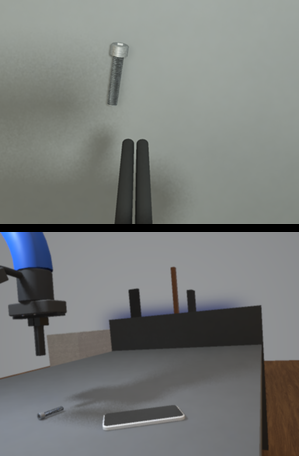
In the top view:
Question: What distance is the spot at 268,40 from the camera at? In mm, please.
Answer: approx. 271 mm

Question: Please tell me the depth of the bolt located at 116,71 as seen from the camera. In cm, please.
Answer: approx. 26.2 cm

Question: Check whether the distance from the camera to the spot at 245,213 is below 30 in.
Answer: yes

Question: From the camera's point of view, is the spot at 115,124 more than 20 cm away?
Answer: yes

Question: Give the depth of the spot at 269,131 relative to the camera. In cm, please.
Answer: approx. 31.1 cm

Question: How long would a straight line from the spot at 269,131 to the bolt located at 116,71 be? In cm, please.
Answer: approx. 16.9 cm

